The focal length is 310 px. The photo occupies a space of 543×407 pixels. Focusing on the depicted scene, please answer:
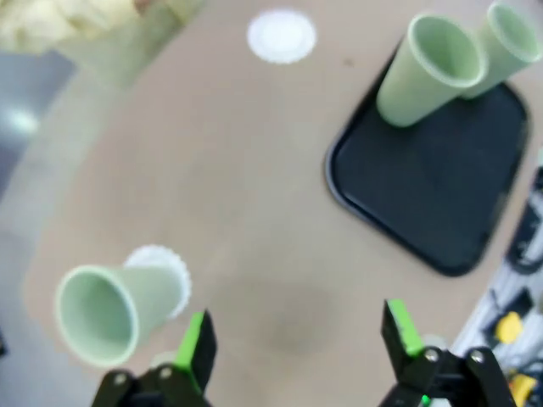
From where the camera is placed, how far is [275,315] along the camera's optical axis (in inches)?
14.68

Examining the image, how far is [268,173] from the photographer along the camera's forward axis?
38.6 cm

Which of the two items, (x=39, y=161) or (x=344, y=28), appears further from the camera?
(x=39, y=161)

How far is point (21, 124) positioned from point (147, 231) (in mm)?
1629

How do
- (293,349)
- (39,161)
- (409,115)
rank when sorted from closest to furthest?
1. (409,115)
2. (293,349)
3. (39,161)

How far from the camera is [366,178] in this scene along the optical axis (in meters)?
0.38

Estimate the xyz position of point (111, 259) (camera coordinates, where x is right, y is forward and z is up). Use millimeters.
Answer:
(-220, 382, -69)

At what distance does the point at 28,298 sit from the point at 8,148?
151.3cm

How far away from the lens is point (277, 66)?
397mm

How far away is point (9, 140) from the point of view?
1288 millimetres

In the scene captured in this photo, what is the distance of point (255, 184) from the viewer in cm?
38.5

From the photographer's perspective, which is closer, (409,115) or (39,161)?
(409,115)

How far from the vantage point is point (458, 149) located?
382 millimetres

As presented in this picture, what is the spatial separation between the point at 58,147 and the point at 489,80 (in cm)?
166.5

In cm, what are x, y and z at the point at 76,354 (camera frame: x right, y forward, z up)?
(-30.4, 37.5, -22.7)

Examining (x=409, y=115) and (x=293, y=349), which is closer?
(x=409, y=115)

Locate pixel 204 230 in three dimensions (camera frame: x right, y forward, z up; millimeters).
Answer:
(-84, 382, -27)

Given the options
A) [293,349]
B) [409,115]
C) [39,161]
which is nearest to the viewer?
[409,115]

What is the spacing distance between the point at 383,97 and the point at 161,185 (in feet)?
1.01

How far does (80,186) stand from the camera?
393 mm

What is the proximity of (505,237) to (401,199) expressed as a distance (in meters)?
0.19

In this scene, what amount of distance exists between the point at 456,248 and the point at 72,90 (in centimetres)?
172.4

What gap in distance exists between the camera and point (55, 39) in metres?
0.36
